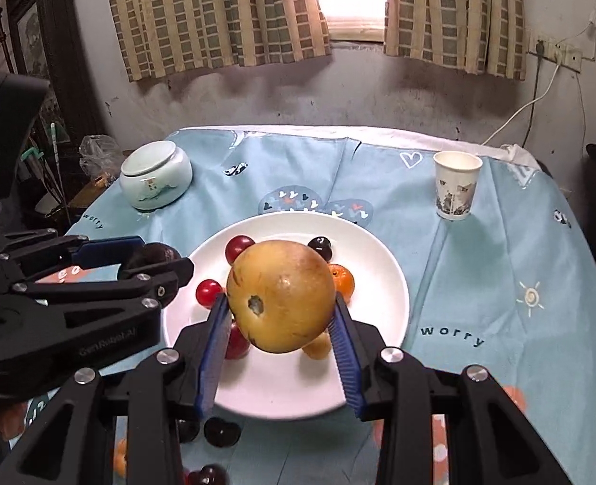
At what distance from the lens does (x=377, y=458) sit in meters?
0.195

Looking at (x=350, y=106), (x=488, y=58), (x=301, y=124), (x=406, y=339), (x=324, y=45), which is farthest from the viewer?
(x=301, y=124)

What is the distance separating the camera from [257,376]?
10.18 inches

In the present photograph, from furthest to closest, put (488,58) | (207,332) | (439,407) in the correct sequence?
(488,58) > (207,332) > (439,407)

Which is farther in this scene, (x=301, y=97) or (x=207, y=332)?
(x=301, y=97)

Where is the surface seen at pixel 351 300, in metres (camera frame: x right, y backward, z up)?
(0.058, -0.310, -0.063)

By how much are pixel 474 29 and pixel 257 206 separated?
73.2 centimetres

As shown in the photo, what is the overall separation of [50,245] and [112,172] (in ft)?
3.652

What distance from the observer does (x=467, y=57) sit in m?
0.581

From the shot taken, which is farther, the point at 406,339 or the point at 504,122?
the point at 504,122

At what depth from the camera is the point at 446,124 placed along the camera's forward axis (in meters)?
0.911

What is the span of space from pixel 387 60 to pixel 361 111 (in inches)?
8.71

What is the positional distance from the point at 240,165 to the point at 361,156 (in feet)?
0.723

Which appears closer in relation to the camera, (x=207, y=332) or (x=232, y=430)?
(x=207, y=332)

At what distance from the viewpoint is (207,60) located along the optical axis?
3.013 ft

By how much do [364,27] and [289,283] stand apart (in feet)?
3.258

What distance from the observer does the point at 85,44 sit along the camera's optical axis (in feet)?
3.112

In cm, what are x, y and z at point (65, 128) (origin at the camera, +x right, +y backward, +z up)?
(-124.2, -111.4, 59.3)

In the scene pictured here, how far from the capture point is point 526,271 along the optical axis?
11.43 inches

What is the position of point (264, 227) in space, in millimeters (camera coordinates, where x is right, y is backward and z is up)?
(-43, -377, 20)

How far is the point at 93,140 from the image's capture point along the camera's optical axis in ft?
3.066

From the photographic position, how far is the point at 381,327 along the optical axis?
273 mm
